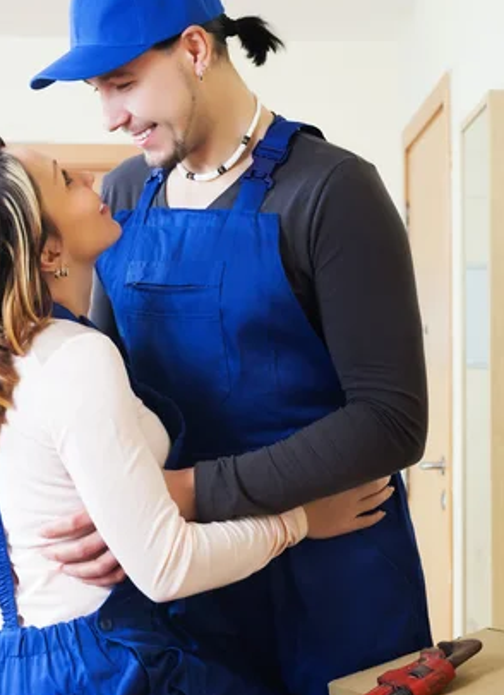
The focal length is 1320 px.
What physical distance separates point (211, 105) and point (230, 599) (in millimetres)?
626

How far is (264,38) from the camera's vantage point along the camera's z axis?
1.81 meters

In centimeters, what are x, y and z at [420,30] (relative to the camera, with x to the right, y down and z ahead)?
(57, -107, 445)

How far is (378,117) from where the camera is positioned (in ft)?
16.6

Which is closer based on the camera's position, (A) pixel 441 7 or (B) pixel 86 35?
(B) pixel 86 35

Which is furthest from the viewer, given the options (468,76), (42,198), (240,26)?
(468,76)

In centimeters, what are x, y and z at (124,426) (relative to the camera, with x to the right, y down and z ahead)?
(-13, 8, 132)

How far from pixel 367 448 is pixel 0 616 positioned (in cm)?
45

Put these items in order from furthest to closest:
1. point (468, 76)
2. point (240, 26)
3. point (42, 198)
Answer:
point (468, 76)
point (240, 26)
point (42, 198)

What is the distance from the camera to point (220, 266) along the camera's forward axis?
63.3 inches

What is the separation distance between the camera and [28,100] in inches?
198

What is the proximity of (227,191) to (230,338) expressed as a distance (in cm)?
20

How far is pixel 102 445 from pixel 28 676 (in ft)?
0.88

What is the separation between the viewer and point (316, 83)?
509 centimetres

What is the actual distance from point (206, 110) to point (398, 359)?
43 cm

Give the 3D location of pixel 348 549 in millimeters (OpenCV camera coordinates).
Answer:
(120, 251, 1631)

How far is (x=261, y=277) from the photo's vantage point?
1584 mm

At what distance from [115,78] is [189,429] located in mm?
447

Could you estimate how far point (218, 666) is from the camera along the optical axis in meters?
1.44

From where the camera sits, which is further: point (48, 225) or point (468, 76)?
point (468, 76)

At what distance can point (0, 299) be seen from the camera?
142cm

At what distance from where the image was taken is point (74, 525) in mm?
1376
